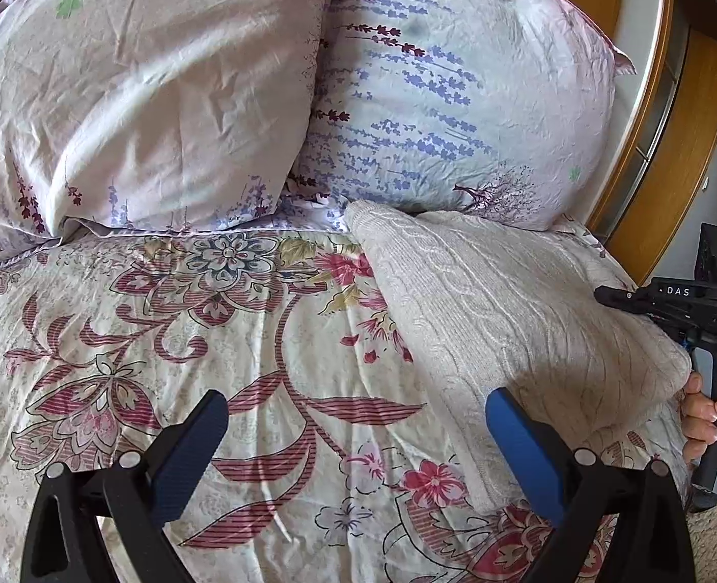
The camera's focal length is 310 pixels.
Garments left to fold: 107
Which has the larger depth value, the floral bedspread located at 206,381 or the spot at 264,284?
the spot at 264,284
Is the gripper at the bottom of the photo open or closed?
The gripper is open.
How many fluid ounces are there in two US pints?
32 fluid ounces
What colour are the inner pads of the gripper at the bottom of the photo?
The inner pads of the gripper are blue.
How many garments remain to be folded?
107 garments
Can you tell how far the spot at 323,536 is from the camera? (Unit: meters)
0.097 meters
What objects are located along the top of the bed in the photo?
Two pillows.
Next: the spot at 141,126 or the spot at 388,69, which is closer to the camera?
the spot at 141,126
